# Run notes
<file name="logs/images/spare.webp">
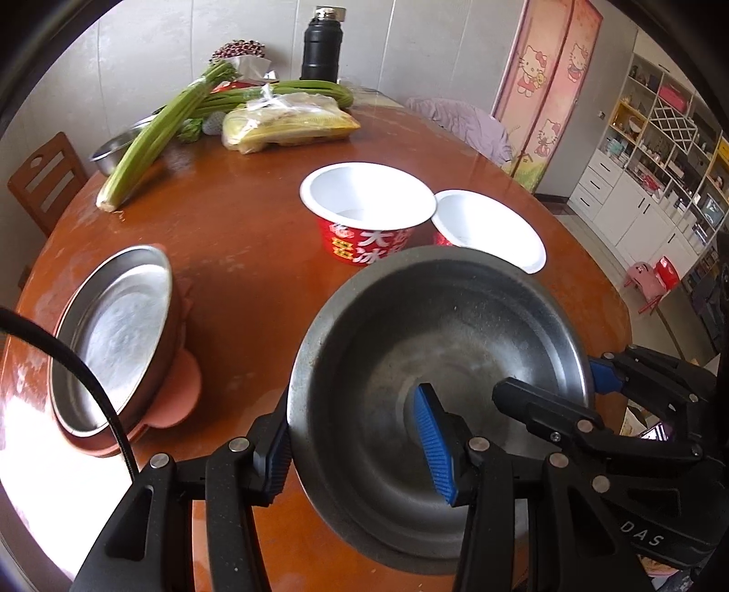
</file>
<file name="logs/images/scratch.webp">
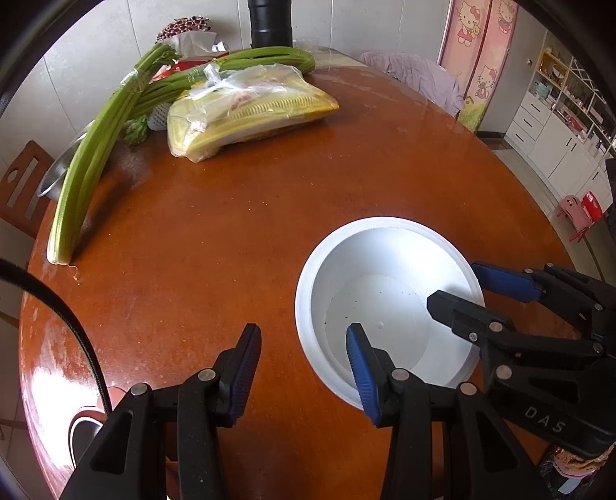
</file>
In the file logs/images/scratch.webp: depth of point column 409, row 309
About 153 millimetres.

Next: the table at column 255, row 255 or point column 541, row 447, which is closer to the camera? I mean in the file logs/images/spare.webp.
Point column 541, row 447.

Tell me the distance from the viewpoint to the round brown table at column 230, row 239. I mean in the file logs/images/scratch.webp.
About 191 millimetres.

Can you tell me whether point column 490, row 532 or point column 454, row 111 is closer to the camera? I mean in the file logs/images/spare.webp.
Point column 490, row 532.

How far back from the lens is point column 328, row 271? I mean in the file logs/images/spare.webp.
About 222 millimetres.

